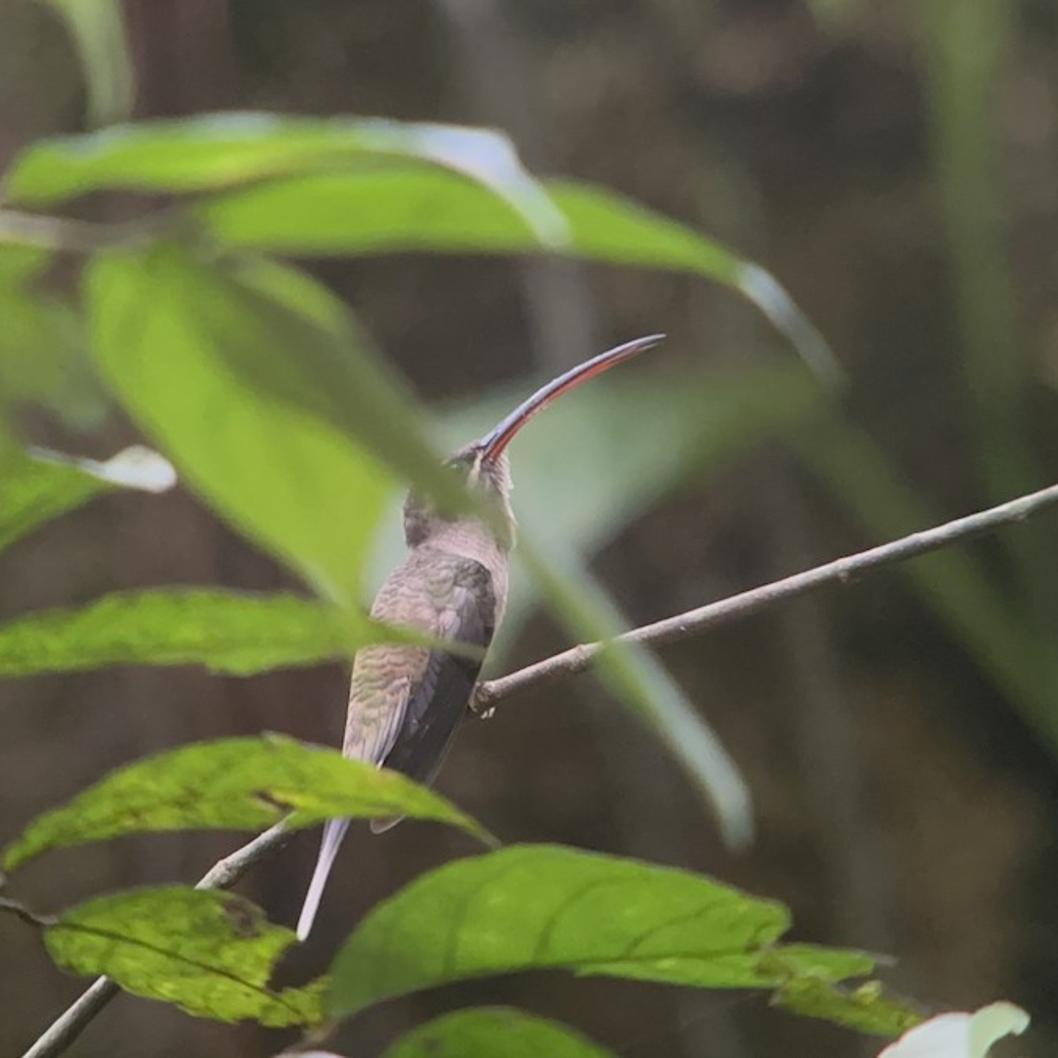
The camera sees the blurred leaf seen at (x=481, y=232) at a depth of 0.343 m.
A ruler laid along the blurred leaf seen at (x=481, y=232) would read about 0.096 m.
